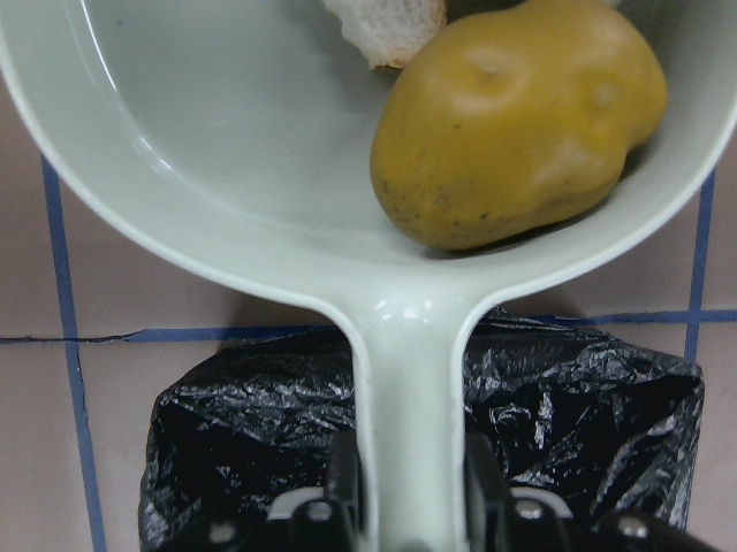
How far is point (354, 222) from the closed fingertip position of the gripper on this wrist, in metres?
0.084

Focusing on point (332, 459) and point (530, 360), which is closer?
point (332, 459)

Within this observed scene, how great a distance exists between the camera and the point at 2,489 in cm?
41.0

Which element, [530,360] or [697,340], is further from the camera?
[697,340]

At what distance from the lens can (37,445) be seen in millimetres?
405

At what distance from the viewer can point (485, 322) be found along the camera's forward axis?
1.260ft

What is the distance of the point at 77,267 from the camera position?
383 mm

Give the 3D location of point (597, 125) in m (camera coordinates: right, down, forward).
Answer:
(0.061, -0.041, 0.145)

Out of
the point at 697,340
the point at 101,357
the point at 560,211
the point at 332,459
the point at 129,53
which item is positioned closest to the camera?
the point at 332,459

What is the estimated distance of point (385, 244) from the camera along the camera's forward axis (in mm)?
184

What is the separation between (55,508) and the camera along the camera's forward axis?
1.363 ft

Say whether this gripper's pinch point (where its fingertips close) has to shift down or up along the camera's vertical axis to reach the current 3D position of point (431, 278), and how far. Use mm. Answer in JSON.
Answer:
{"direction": "up", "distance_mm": 57}

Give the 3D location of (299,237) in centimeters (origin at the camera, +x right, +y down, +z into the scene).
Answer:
(-2.4, -1.3, 18.4)

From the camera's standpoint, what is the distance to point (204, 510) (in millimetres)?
311

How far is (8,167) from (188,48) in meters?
0.265

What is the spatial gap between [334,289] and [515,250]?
0.181 feet

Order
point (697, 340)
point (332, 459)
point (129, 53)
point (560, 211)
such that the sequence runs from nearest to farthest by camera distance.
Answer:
point (332, 459)
point (560, 211)
point (129, 53)
point (697, 340)

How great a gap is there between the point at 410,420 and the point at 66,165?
4.35 inches

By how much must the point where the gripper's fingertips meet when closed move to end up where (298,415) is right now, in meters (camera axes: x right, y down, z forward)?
(-0.053, 0.023, 0.148)

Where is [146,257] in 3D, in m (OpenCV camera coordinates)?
(-0.161, -0.014, 0.385)

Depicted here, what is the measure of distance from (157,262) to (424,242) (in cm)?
27.6

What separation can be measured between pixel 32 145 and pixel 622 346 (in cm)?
40.3

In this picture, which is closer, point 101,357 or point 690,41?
point 690,41

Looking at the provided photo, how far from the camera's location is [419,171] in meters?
0.153

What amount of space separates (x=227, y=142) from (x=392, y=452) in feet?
0.390

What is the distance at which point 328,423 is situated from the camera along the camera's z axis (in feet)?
1.012

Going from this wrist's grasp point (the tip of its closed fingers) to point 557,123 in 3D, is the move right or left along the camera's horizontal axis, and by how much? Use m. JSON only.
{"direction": "right", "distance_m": 0.038}
